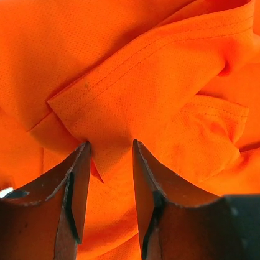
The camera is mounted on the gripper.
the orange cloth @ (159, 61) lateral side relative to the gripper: right
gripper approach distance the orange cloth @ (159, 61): 0.040 m
